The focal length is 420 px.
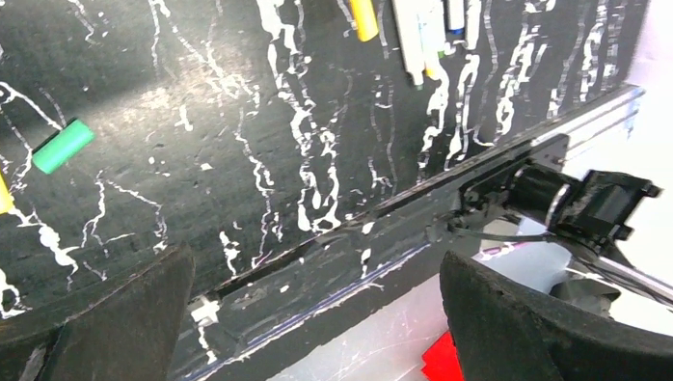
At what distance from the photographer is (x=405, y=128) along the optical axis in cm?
36.6

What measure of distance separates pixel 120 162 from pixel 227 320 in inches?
6.33

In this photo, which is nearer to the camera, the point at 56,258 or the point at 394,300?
the point at 56,258

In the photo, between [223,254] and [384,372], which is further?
[384,372]

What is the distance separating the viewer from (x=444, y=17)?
0.34m

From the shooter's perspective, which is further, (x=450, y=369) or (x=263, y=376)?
(x=450, y=369)

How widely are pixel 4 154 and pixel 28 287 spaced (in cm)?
8.1

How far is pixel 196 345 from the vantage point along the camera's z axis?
1.061 feet

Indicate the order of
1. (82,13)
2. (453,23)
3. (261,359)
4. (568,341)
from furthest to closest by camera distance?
(261,359) > (453,23) > (82,13) > (568,341)

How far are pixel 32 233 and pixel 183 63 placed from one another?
0.13 meters

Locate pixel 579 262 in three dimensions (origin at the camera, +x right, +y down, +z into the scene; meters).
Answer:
(0.434, 0.129, 0.753)

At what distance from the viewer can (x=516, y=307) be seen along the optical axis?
0.09 meters

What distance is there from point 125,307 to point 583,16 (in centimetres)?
53.3

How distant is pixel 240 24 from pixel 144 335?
0.641 ft

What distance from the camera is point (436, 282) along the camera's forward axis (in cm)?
50.5

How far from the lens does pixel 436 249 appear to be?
0.47 m

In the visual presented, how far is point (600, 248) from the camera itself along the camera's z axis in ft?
1.33

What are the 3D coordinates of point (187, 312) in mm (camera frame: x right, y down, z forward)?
(-113, 92, 309)

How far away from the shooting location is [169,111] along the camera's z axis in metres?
0.24

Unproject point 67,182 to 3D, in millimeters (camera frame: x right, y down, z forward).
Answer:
(-148, -4, 222)

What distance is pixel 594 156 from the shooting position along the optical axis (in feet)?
2.06

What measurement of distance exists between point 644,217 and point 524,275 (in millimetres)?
284

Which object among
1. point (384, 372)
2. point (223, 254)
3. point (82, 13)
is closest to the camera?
point (82, 13)
